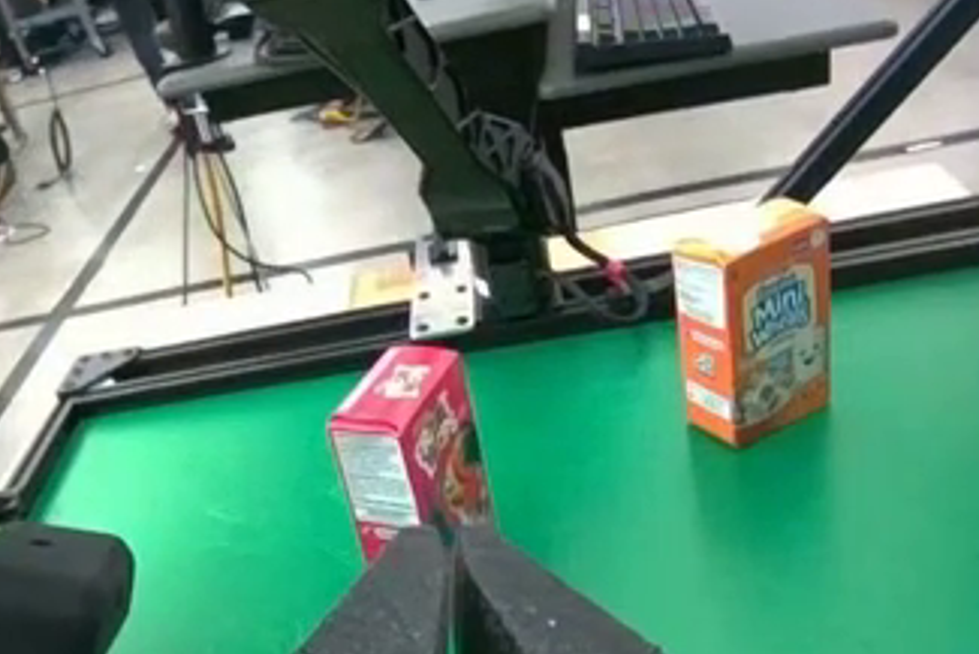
Edge to edge, the orange box seen at [754, 269] spans 8.3 centimetres.
